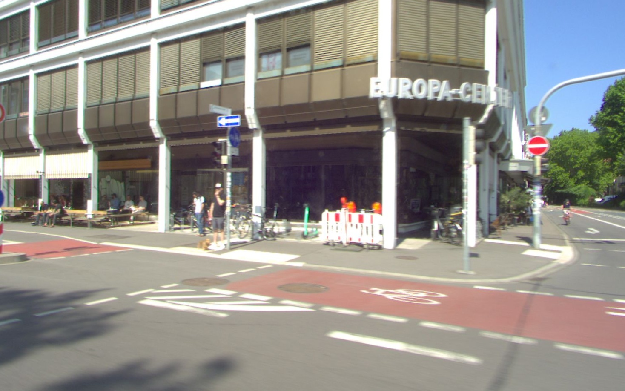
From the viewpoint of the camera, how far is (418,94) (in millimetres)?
11733

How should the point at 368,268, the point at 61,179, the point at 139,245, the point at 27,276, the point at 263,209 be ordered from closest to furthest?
the point at 27,276, the point at 368,268, the point at 139,245, the point at 263,209, the point at 61,179

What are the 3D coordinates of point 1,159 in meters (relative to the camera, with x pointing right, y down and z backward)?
(-17.35, -1.94, -22.30)

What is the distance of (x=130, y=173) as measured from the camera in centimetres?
2519

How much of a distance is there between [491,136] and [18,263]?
15.9m

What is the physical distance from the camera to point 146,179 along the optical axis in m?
21.1

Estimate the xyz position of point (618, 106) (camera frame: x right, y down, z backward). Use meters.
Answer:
(54.60, -15.32, -78.21)

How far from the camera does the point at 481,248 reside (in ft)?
44.1

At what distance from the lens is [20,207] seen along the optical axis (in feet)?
70.1

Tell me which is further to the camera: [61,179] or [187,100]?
[61,179]

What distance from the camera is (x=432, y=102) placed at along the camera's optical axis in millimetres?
12406

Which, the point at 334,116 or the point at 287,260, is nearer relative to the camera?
the point at 287,260

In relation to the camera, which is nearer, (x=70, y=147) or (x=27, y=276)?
(x=27, y=276)

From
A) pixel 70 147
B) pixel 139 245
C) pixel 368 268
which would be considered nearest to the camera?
pixel 368 268

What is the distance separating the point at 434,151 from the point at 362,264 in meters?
12.0

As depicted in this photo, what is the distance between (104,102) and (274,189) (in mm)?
8371

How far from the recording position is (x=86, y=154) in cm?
1905

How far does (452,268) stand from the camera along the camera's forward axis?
9.85m

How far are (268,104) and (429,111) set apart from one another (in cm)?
508

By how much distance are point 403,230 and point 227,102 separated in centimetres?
820

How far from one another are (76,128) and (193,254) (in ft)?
36.4

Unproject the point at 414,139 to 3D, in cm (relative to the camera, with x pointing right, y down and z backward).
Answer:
(392, -208, -1647)

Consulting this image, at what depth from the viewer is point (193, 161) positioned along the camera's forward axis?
771 inches
